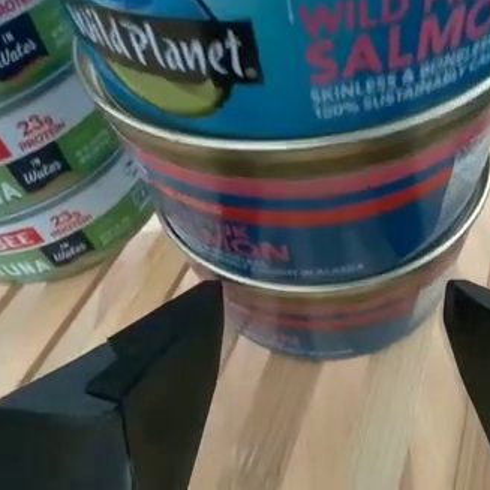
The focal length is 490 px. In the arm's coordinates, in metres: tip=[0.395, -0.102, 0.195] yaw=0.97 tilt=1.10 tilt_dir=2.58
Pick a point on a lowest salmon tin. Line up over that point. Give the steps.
Lowest salmon tin: pixel (324, 271)
Going straight down, the gripper lands at: (335, 310)
Gap right in the image ≈ -0.002 m
Gap up in the image ≈ -0.004 m
Image right, in the arm's axes = (cos(yaw), sin(yaw)) = (cos(0.97), sin(0.97)) = (0.565, 0.825)
Image up, in the arm's axes = (-sin(yaw), cos(yaw)) = (-0.825, 0.565)
Move = gap right × image right + gap up × image up = -0.002 × (0.565, 0.825) + (-0.004) × (-0.825, 0.565) = (0.002, -0.004) m
New position = tip + move = (0.395, -0.102) + (0.002, -0.004) = (0.397, -0.106) m
Length of the move = √(0.002² + (-0.004)²) = 0.004 m
Lined up before moving (within 0.02 m)? 0.004 < 0.02, so yes
